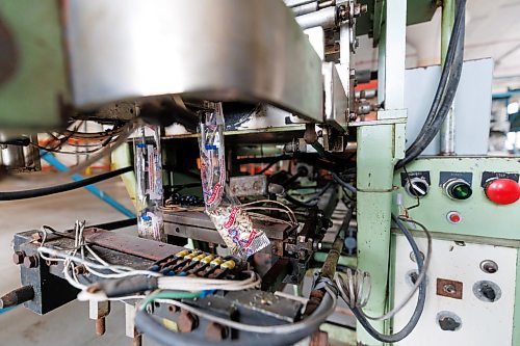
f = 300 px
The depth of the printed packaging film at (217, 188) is 64.4 cm.
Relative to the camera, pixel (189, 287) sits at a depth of 38.8 cm.
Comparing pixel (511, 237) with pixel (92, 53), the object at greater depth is pixel (511, 237).
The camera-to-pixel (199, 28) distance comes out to 27.6 cm.
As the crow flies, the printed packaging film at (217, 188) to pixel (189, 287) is 27.9 cm.
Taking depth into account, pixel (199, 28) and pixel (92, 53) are 10.6 cm apart.
